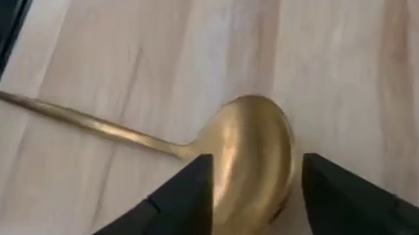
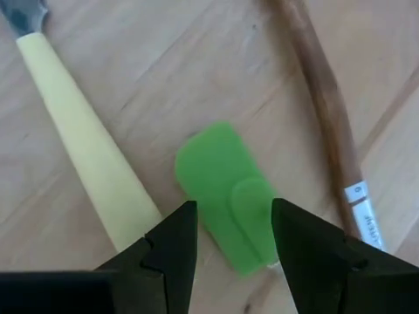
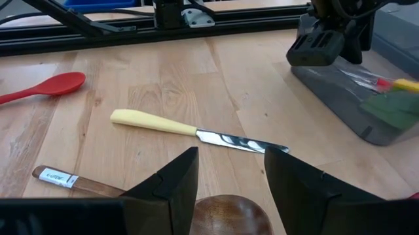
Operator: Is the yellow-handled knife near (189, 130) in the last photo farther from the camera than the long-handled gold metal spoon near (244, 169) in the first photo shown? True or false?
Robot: true
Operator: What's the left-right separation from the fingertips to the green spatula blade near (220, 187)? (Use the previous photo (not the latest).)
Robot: 0.2 inches to the left
